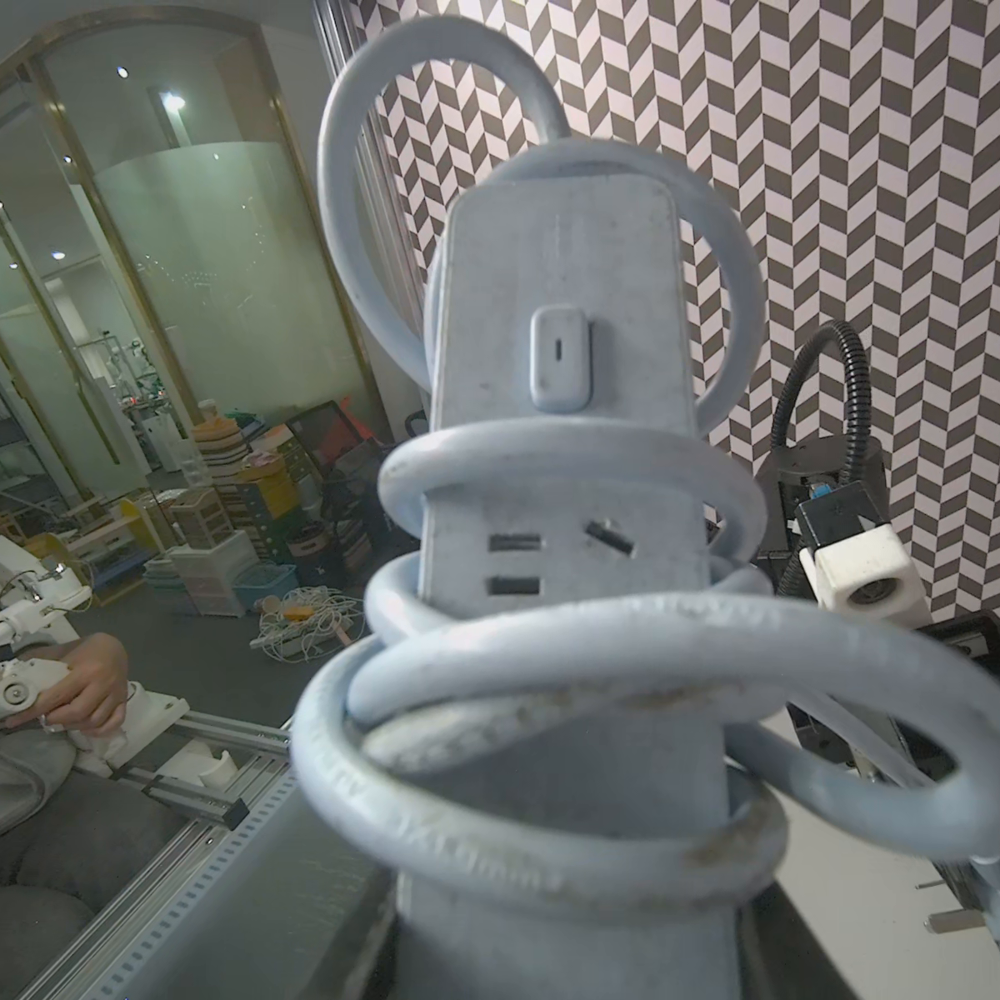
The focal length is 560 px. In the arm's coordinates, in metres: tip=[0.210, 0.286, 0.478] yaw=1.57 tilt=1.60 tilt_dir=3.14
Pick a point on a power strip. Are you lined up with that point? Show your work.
Power strip: at (557, 347)
Going straight down, the gripper lands at: (544, 839)
Gap right in the image ≈ 0.013 m
Gap up in the image ≈ 0.023 m
Image right, in the arm's axes = (cos(yaw), sin(yaw)) = (cos(1.57), sin(1.57)) = (0.001, 1.000)
Image up, in the arm's axes = (-sin(yaw), cos(yaw)) = (-1.000, 0.001)
Move = gap right × image right + gap up × image up = 0.013 × (0.001, 1.000) + 0.023 × (-1.000, 0.001) = (-0.023, 0.013) m
Goal = tip + move = (0.210, 0.286) + (-0.023, 0.013) = (0.187, 0.299) m
Length of the move = √((-0.023)² + 0.013²) = 0.026 m
Lined up (within 0.02 m)? 0.026 ≥ 0.02, so no
